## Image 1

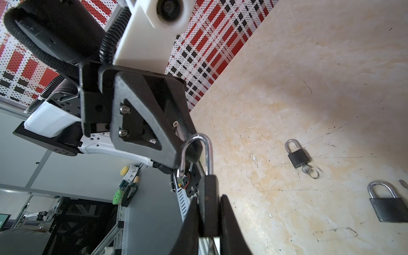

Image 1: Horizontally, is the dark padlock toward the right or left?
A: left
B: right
B
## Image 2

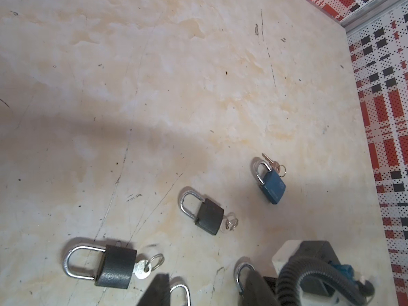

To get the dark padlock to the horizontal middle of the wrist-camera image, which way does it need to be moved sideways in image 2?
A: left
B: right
B
